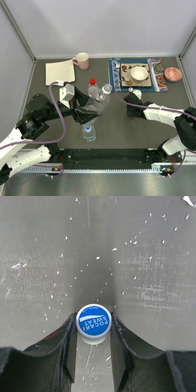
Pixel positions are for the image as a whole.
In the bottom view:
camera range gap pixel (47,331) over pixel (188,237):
3.3 cm
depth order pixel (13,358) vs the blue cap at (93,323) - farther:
The blue cap at (93,323)
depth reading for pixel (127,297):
14.5 cm
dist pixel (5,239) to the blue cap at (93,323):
10.5 cm
